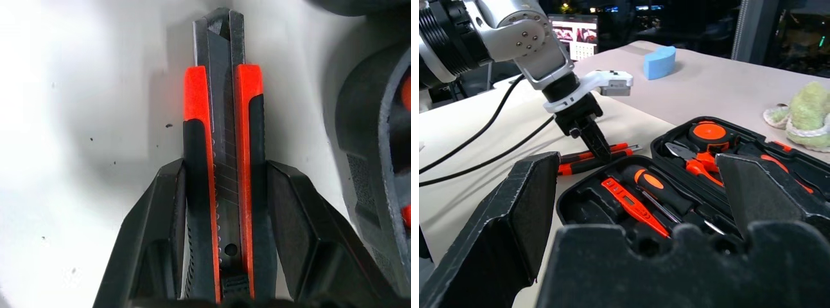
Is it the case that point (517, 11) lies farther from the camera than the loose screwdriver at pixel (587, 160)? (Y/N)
N
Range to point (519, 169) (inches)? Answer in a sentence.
It's roughly 2.9 inches from the lens.
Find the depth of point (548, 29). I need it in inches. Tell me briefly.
About 9.7 inches.
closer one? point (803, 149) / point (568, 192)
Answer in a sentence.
Point (568, 192) is closest.
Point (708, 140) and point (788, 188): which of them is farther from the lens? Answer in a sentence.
I think point (708, 140).
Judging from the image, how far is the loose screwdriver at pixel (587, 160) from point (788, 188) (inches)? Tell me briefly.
roughly 12.1 inches
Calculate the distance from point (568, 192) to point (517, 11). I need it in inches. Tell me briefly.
About 7.3 inches, straight-line.
